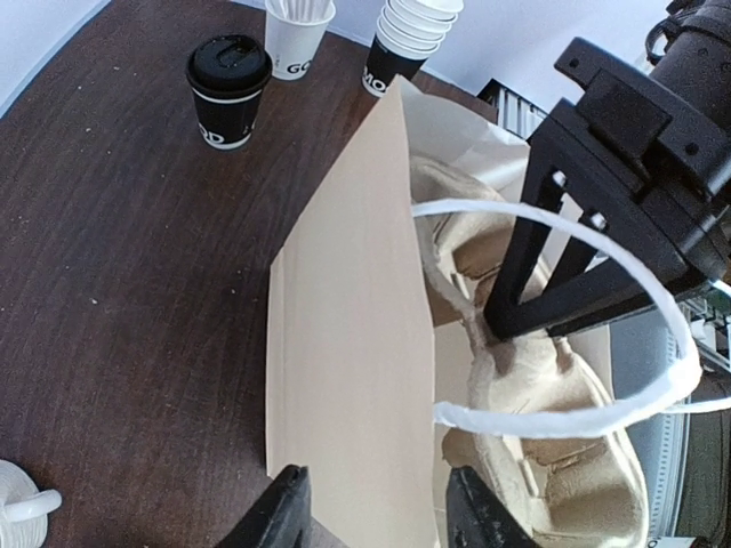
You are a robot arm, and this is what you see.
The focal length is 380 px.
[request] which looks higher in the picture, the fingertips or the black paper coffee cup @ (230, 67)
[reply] the black paper coffee cup @ (230, 67)
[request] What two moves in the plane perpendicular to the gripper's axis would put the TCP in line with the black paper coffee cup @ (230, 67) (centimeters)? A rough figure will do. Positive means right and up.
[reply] [-14, 15]
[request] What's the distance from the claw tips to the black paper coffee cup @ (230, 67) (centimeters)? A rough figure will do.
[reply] 37
